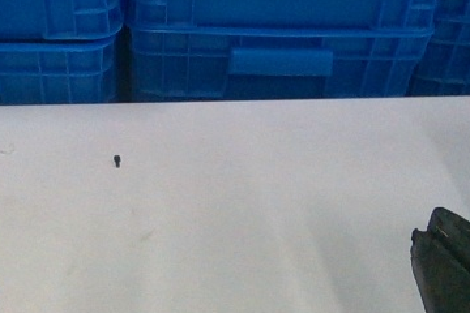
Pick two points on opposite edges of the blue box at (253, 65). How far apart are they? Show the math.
True size ≈ 29.1 cm
Edge pixels: (132, 65), (412, 66)
Size in the image = √((412 − 132)² + (66 − 65)²) = 280 px
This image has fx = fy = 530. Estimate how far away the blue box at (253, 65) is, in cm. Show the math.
Distance = focal length × true size / size in the image = 530 × 29.1 / 280 = 55.1 cm
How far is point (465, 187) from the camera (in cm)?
40.6
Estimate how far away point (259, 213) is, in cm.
38.1
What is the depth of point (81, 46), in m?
0.485
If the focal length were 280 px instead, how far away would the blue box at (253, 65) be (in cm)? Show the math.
Distance = focal length × true size / size in the image = 280 × 29.1 / 280 = 29.1 cm
